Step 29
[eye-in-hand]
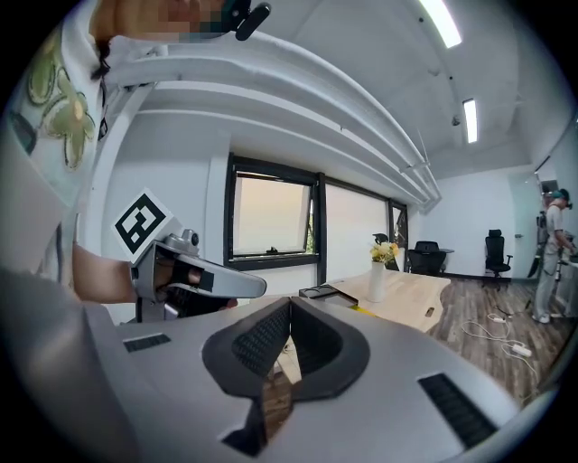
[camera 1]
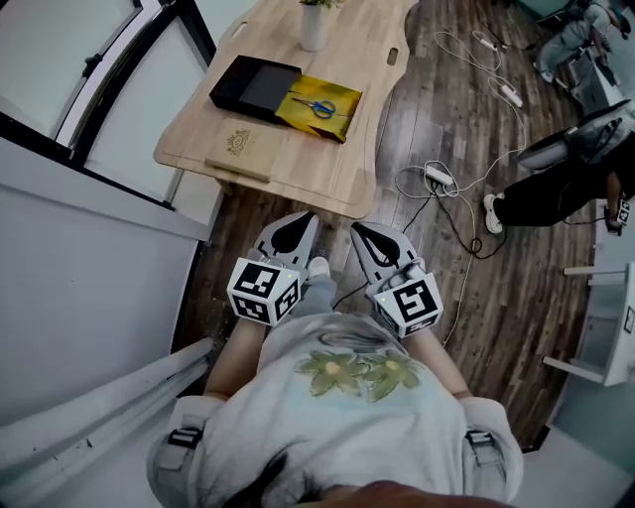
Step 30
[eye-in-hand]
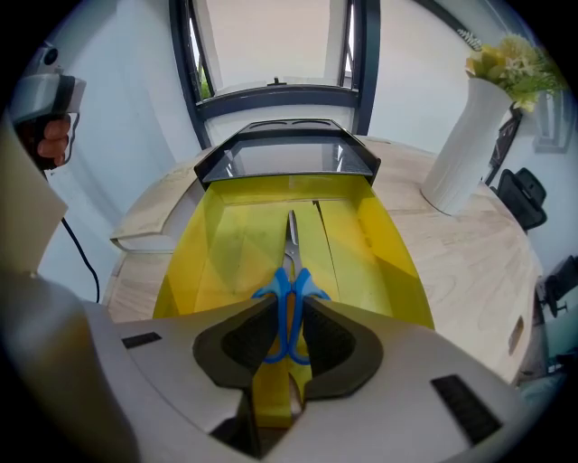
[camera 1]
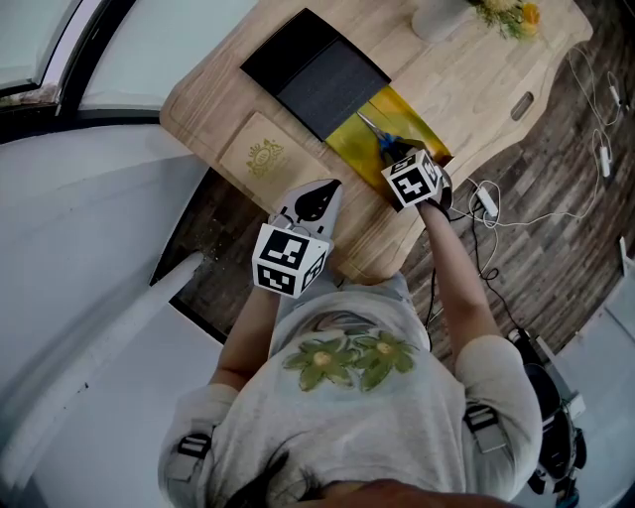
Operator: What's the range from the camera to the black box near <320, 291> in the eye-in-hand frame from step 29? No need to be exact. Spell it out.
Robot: Seventy-one centimetres
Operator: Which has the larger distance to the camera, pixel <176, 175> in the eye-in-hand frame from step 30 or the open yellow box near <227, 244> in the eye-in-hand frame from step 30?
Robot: Pixel <176, 175> in the eye-in-hand frame from step 30
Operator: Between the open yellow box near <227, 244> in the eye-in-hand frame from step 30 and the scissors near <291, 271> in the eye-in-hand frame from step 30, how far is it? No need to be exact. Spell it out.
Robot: Eight centimetres
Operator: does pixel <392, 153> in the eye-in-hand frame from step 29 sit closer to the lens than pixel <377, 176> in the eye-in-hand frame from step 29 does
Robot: Yes
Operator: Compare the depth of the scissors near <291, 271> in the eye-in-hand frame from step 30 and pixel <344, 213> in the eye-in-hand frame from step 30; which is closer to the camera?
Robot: The scissors near <291, 271> in the eye-in-hand frame from step 30
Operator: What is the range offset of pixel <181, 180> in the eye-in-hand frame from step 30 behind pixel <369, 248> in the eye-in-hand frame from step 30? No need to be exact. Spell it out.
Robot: Five centimetres
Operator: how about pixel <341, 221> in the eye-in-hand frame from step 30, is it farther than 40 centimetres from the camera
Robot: No
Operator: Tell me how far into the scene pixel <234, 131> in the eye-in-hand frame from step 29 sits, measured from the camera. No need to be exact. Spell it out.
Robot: Seventy-seven centimetres
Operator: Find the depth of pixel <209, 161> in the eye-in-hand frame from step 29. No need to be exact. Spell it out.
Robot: Seventy centimetres
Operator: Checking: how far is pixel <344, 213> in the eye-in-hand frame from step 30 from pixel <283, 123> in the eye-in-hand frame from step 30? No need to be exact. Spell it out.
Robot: Twenty-five centimetres
